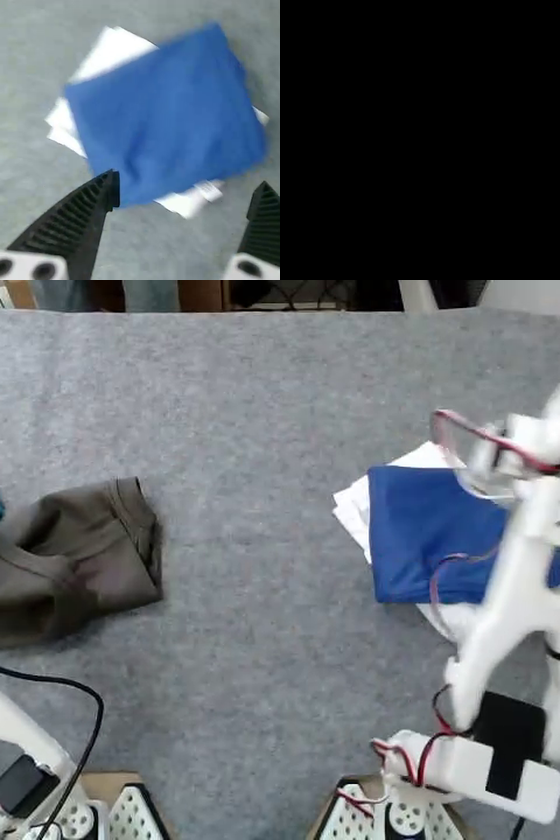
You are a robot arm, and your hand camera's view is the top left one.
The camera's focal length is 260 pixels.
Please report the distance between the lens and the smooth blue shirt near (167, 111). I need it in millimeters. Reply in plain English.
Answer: The camera is separated from the smooth blue shirt near (167, 111) by 255mm.
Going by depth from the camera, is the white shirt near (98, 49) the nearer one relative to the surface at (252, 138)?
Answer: No
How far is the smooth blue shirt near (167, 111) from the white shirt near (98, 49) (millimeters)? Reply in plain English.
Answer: The distance of the smooth blue shirt near (167, 111) from the white shirt near (98, 49) is about 106mm.
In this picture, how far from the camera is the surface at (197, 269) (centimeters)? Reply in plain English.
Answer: The surface at (197, 269) sits 29.0cm from the camera.
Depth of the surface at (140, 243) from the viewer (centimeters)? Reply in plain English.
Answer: Along the camera's viewing axis, the surface at (140, 243) is 29.7cm out.
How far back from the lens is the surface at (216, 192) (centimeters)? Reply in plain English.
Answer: In camera coordinates, the surface at (216, 192) has a depth of 28.1cm.
